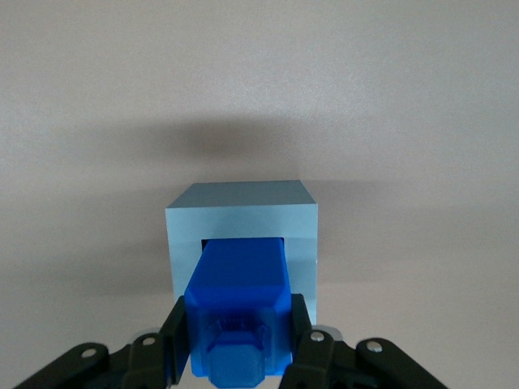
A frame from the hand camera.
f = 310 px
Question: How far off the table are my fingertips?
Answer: 116 mm

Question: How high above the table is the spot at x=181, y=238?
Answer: 74 mm

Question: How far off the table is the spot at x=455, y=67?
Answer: 0 mm

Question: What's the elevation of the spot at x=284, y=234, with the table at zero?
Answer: 78 mm

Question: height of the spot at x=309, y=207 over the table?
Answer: 78 mm

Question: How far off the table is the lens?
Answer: 256 mm

